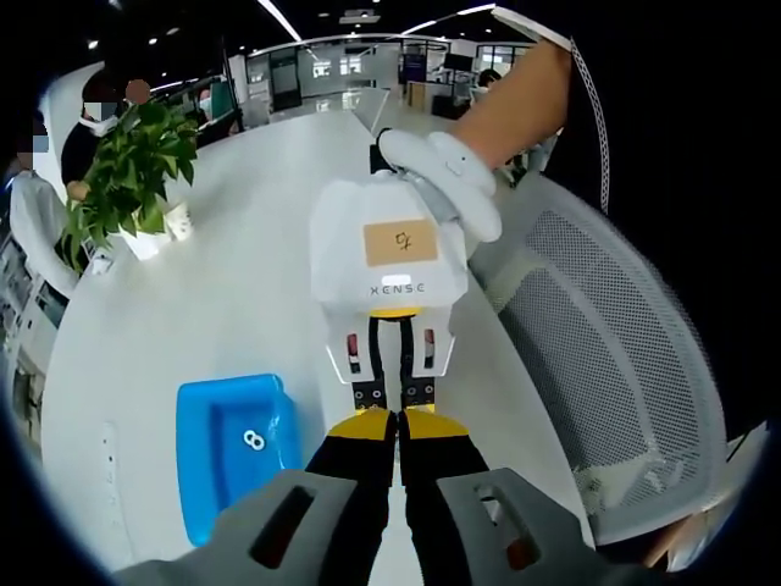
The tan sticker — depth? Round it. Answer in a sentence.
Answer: The depth is 9 centimetres.
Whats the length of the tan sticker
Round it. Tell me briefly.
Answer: Somewhere around 3 centimetres.
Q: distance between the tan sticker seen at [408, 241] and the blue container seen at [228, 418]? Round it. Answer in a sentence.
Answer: The distance is about 26 centimetres.
